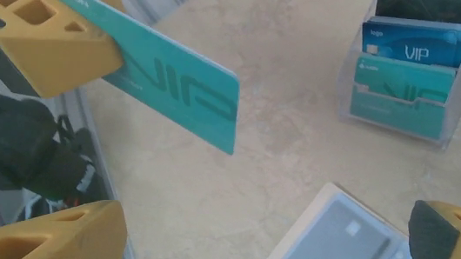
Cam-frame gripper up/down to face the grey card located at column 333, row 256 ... down
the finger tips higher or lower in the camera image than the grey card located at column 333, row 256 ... higher
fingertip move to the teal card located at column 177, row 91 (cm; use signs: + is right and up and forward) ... (-3.5, 1.5, 4.7)
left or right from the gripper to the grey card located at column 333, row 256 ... right
